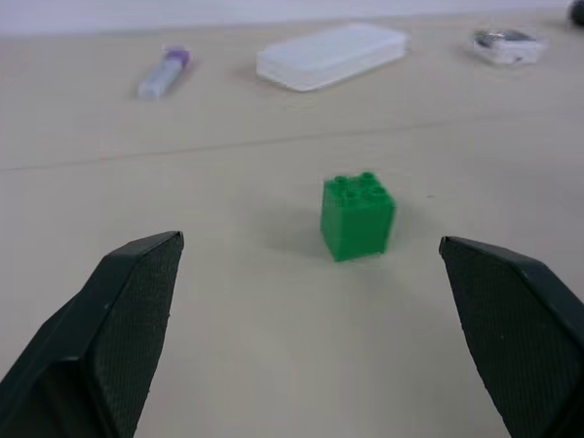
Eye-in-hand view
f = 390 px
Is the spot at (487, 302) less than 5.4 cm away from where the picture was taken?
Nope
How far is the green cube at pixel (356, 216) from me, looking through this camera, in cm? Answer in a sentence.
The camera is separated from the green cube at pixel (356, 216) by 20.0 cm.
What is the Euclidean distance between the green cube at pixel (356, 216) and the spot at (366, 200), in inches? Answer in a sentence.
Taking depth into account, the green cube at pixel (356, 216) and the spot at (366, 200) are 0.4 in apart.
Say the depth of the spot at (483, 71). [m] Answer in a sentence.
From the viewpoint of this photo, the spot at (483, 71) is 0.458 m away.
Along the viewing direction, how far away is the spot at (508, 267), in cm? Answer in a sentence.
In this image, the depth of the spot at (508, 267) is roughly 7.5 cm.
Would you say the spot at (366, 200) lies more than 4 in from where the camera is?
Yep
